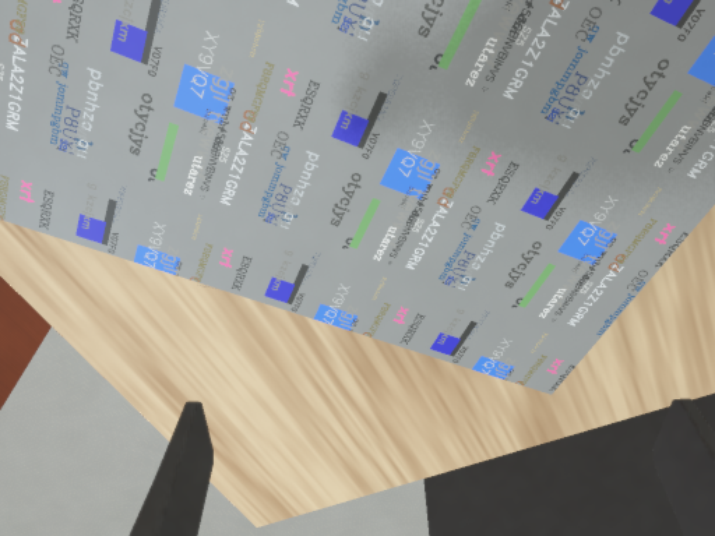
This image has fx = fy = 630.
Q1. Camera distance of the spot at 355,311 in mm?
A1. It's about 226 millimeters away.

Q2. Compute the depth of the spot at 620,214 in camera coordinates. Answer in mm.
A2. That's 202 millimeters.

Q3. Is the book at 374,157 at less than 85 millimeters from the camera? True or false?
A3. false

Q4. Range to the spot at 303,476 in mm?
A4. Its depth is about 322 millimeters.

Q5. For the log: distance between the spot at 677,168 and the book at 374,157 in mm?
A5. It comes to 93 millimeters.

